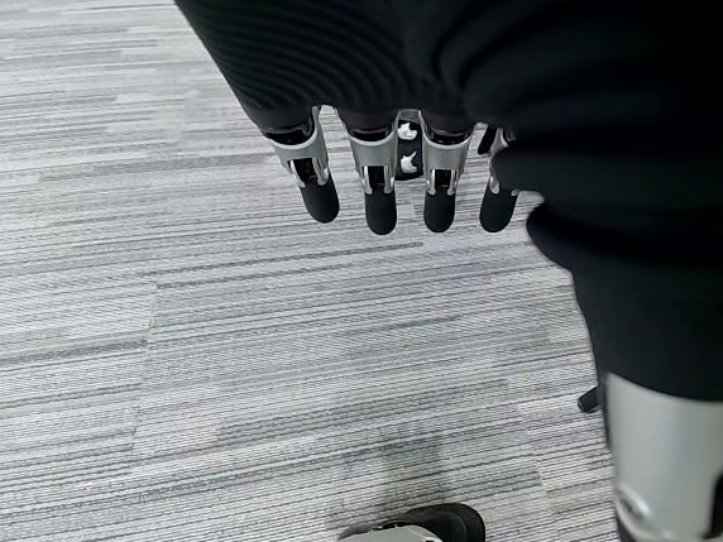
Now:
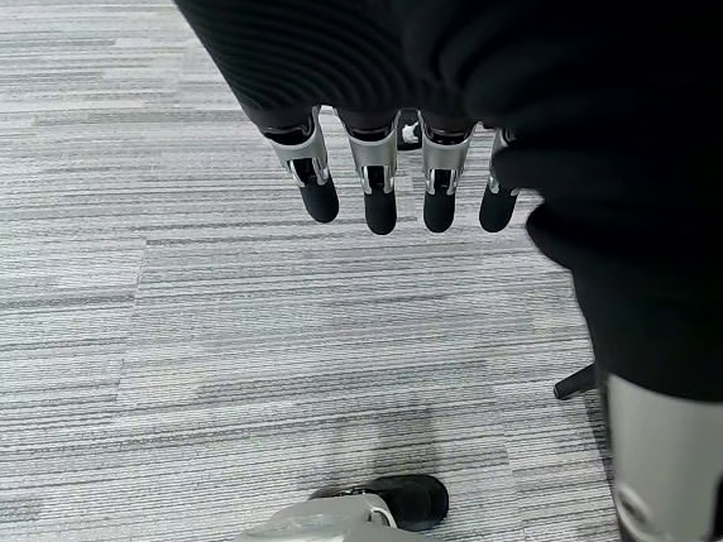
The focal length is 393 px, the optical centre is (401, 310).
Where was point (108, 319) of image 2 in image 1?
[121, 365]
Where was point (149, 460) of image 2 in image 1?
[170, 510]
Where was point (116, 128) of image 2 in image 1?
[122, 178]
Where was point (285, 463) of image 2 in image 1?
[310, 502]
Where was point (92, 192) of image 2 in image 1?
[101, 242]
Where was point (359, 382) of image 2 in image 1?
[380, 410]
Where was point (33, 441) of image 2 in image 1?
[48, 499]
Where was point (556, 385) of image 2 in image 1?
[580, 399]
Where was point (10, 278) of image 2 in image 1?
[20, 332]
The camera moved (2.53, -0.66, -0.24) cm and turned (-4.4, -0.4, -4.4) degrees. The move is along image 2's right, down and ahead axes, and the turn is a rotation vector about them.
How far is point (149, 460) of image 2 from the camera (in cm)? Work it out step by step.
Match in image 1: (170, 510)
Lens distortion: small
Without the rotation = (170, 510) rotated by (4.4, 0.4, 4.4) degrees = (168, 455)
Shift in x = 168 - 149 = 19 px
Pixels from centre = 168 - 401 = -233 px
Depth = (focal length * move right - pixels from centre * move ahead) / shift = (393 * 2.53 - (-233) * (-0.24)) / 19 = (994.29 - 55.92) / 19 = 938.37 / 19 = 49.4 cm
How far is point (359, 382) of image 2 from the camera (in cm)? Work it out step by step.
Match in image 1: (380, 410)
Lens distortion: small
Without the rotation = (380, 410) rotated by (4.4, 0.4, 4.4) degrees = (377, 377)
Shift in x = 377 - 359 = 18 px
Pixels from centre = 377 - 401 = -24 px
Depth = (focal length * move right - pixels from centre * move ahead) / shift = (393 * 2.53 - (-24) * (-0.24)) / 18 = (994.29 - 5.76) / 18 = 988.53 / 18 = 54.9 cm
